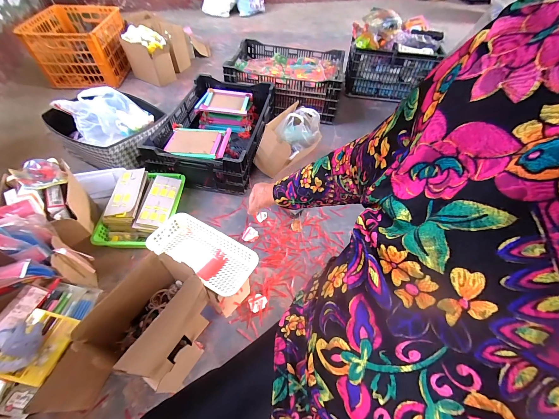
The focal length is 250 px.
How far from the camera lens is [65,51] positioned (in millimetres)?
1430

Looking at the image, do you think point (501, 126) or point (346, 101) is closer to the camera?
point (501, 126)

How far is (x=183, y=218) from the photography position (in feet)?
2.240

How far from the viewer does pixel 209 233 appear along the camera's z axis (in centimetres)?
66.4

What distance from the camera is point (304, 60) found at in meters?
1.493

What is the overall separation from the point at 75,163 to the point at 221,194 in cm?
74.2

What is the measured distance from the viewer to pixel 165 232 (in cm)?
67.4

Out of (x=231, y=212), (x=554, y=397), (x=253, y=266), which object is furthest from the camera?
(x=231, y=212)

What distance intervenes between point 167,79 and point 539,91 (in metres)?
1.926

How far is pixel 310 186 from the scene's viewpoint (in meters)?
0.473

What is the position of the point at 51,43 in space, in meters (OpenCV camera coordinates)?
(-1.279, -0.935, 1.396)

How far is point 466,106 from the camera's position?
5.62 inches

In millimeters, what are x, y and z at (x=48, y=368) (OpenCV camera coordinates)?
(-420, 290, 452)

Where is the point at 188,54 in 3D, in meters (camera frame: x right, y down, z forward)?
(-0.686, -1.172, 1.876)

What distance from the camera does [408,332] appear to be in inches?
6.71

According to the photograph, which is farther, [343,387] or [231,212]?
[231,212]

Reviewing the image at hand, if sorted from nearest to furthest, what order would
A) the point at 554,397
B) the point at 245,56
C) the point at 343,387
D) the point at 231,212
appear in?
the point at 554,397, the point at 343,387, the point at 231,212, the point at 245,56

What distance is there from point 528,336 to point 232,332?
28.08 inches

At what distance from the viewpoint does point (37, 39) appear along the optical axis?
4.480 ft

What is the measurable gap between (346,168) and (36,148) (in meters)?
1.669

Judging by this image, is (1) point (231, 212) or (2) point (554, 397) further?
(1) point (231, 212)

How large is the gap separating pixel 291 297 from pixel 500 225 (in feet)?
2.362

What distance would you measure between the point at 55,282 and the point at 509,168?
79.5 centimetres
